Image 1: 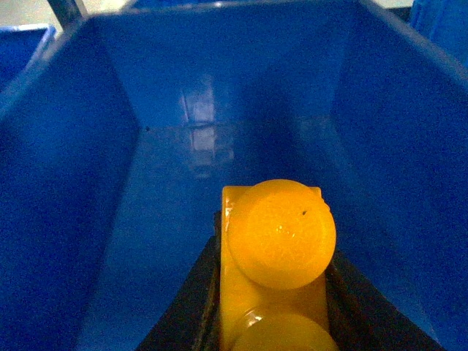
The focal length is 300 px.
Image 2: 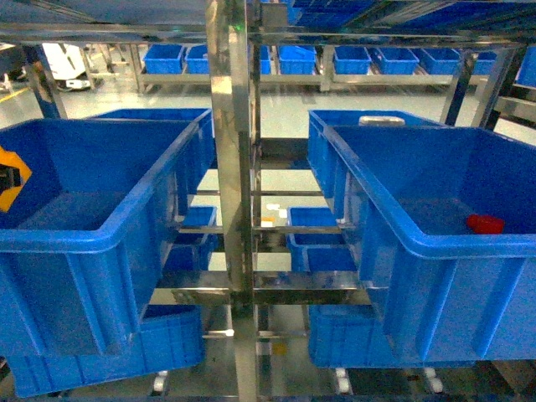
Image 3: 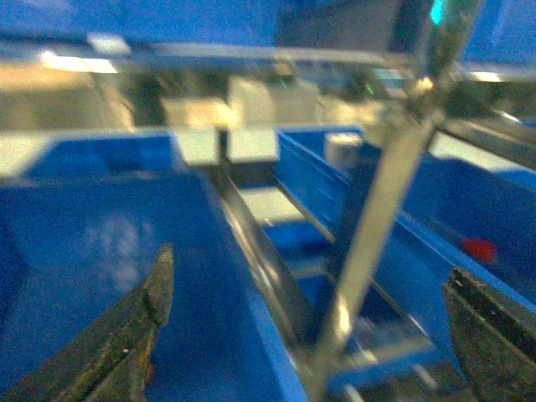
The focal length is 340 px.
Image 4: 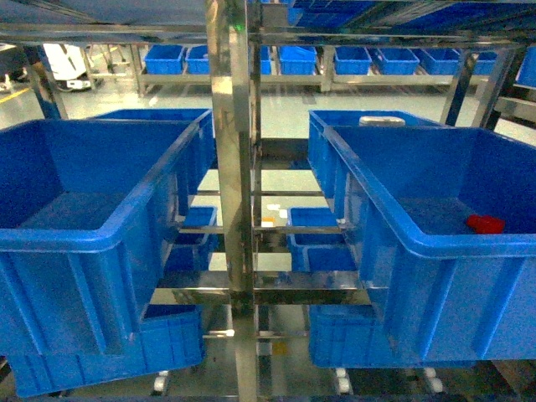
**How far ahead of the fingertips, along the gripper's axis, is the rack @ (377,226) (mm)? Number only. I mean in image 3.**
186

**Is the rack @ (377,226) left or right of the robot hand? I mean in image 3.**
right

